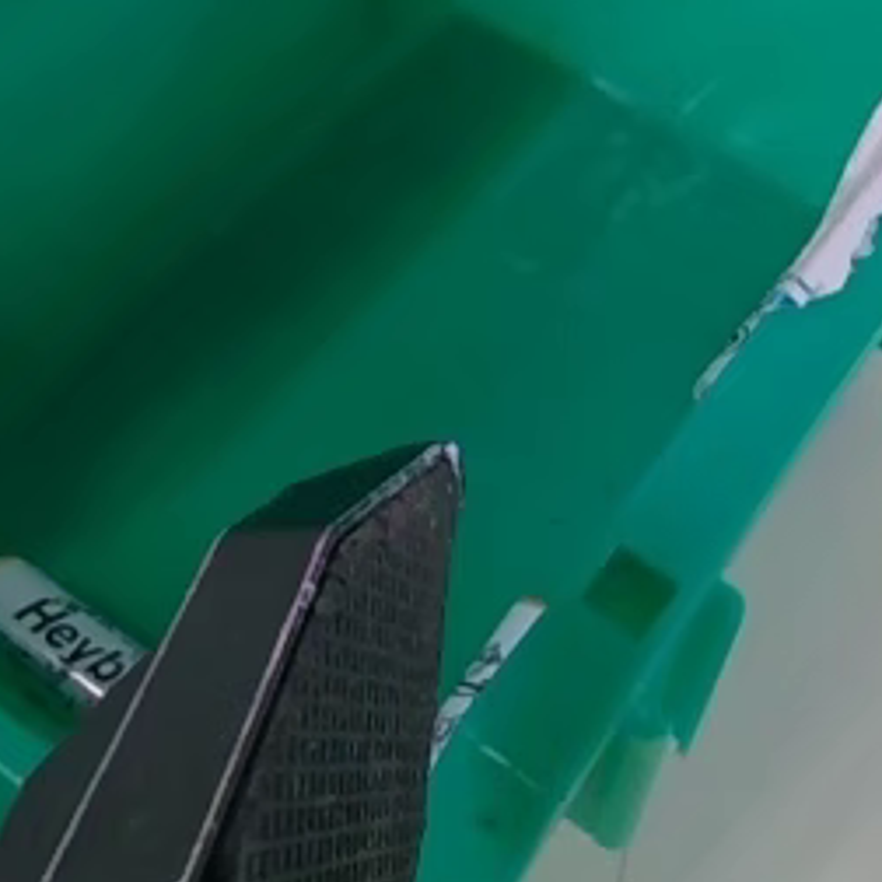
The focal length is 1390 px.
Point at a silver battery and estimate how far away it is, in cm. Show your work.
Position in the image: (12, 610)
Edge pixels: (21, 667), (72, 596)
Apparent span = √((72 − 21)² + (667 − 596)²) = 87 px
Actual span ≈ 1.2 cm
Depth = focal length × actual span ÷ apparent span = 1390 × 1.2 ÷ 87 = 19.2 cm
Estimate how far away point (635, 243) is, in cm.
24.8
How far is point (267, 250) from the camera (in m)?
0.237
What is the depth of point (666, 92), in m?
0.258
